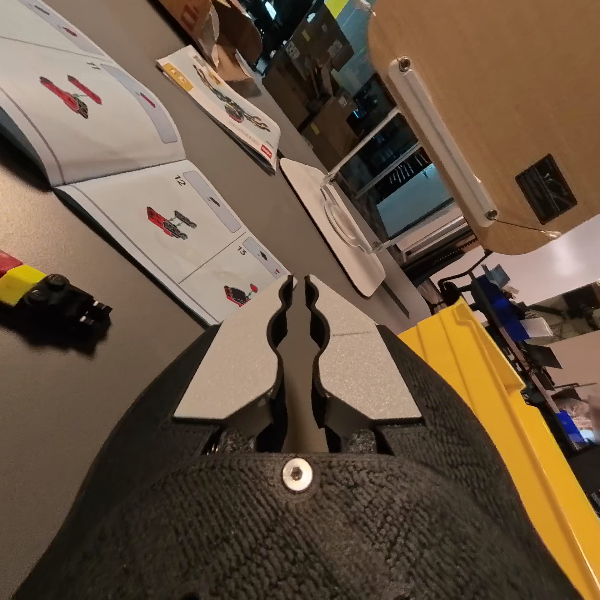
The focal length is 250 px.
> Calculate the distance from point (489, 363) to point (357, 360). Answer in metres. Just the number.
0.188
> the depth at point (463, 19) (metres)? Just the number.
0.262
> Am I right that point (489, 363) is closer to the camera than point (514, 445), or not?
No.
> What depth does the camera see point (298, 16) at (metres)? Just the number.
2.862
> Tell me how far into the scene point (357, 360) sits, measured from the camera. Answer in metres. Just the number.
0.081
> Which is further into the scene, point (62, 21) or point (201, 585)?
point (62, 21)
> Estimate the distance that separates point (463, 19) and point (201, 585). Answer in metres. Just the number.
0.443
